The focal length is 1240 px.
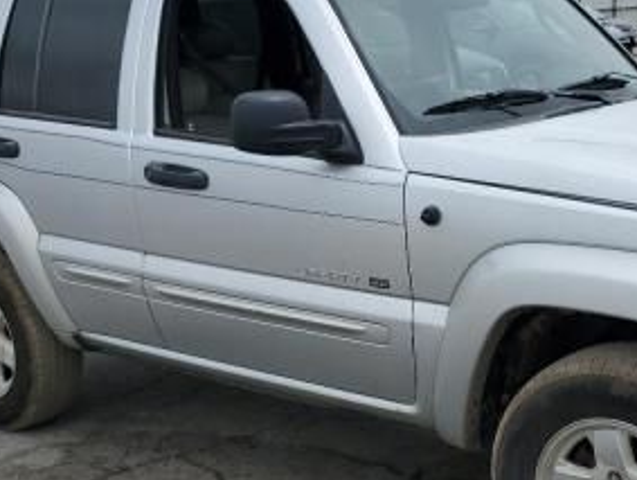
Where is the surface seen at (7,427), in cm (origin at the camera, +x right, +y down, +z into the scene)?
(-124, 76, 516)

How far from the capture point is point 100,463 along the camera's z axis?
478 cm

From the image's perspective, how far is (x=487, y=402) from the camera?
11.9 ft

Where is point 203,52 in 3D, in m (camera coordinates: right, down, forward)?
(-0.37, -0.61, 4.21)

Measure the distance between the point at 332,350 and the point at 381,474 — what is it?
0.87 m

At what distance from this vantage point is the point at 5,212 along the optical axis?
4721 mm

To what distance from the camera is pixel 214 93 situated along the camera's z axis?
4.17 metres

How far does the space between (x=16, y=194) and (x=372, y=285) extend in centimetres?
170

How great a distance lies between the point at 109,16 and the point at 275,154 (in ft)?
3.82

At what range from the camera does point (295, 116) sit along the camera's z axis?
353 cm

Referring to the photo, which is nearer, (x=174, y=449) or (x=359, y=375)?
(x=359, y=375)

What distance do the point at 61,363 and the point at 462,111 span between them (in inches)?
82.2

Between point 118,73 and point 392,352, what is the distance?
4.82ft

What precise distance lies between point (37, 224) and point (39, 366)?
0.59 meters

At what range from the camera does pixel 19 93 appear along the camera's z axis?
475 centimetres

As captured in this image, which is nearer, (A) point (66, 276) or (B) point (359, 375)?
(B) point (359, 375)

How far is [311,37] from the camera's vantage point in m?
3.81

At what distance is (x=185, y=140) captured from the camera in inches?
163

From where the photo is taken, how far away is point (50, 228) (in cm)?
464

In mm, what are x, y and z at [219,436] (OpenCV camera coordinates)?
(-390, 777, 4964)

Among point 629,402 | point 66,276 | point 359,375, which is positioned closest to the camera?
point 629,402

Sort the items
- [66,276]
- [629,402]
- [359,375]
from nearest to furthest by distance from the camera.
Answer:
[629,402]
[359,375]
[66,276]

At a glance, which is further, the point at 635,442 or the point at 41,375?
the point at 41,375
